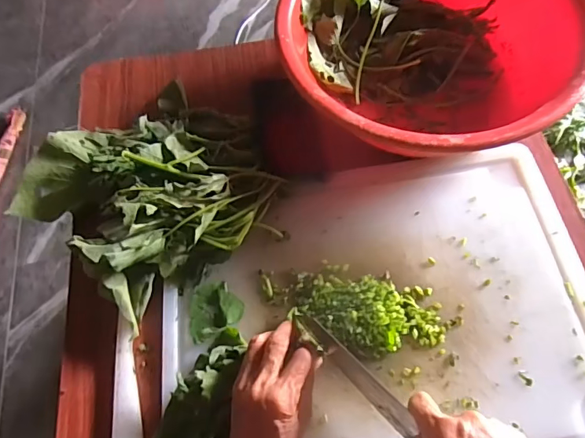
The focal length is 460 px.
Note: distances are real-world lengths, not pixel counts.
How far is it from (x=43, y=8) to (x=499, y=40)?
4.167 feet

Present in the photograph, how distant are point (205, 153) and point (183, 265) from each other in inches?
4.88

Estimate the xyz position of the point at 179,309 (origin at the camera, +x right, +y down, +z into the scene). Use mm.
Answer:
(-116, 93, 481)

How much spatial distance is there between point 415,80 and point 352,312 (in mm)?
321

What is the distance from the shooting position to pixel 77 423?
17.45 inches

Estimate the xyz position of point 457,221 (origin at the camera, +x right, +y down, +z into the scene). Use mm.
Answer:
(183, 2, 498)

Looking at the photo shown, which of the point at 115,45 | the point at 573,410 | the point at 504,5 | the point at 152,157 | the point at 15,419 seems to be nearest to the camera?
the point at 573,410

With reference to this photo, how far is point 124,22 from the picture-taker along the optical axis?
126.5 centimetres

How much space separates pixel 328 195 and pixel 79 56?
1002 mm

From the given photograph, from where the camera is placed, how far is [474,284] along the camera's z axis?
18.38 inches

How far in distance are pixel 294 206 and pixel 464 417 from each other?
278 millimetres

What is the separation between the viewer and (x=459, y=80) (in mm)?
571

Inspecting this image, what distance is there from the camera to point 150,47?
124.2 centimetres

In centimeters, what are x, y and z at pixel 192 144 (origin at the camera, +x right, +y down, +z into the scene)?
(-11.0, -8.3, 50.8)

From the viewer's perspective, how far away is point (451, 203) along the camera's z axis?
0.508 m

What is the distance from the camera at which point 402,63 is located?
57.0 centimetres

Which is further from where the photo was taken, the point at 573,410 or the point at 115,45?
the point at 115,45

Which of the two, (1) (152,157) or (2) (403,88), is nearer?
(1) (152,157)

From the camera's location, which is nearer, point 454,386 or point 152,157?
point 454,386

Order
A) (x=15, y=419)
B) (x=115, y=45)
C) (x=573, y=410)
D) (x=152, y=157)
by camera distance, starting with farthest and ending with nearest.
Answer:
1. (x=115, y=45)
2. (x=15, y=419)
3. (x=152, y=157)
4. (x=573, y=410)

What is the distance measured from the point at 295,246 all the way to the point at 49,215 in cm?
28.4

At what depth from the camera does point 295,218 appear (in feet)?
1.689

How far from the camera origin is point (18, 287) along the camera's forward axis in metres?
0.939
